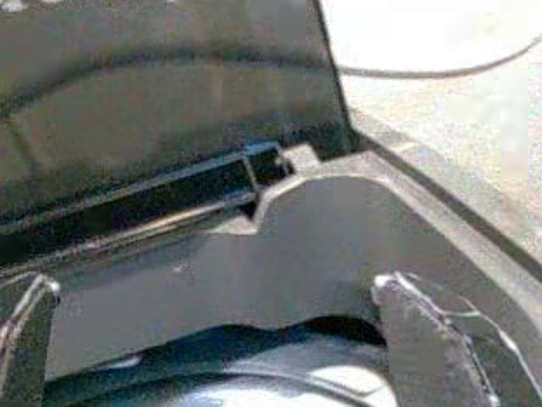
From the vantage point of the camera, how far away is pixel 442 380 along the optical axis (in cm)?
9.2

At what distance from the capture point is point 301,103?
427mm

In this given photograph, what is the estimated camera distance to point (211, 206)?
393 millimetres

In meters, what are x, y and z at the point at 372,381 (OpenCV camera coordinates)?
(0.057, 0.103, 0.419)

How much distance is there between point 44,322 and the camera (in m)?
0.10

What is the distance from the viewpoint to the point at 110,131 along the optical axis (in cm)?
40.8

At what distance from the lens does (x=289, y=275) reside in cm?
41.3

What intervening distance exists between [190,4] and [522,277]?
0.742 feet

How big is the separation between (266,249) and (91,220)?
0.330 feet

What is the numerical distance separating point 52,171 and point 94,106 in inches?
1.81

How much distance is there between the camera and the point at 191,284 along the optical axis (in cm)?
40.7

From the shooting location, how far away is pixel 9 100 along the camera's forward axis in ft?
1.28

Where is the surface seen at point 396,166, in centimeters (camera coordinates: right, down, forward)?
(6.8, -2.0, 40.1)

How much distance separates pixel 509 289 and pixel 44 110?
0.26 meters

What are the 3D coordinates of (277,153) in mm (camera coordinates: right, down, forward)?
(3, -28, 402)

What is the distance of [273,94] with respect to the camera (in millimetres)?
422

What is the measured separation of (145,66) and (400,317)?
0.32 meters

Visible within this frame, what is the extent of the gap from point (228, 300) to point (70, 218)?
10.4 centimetres
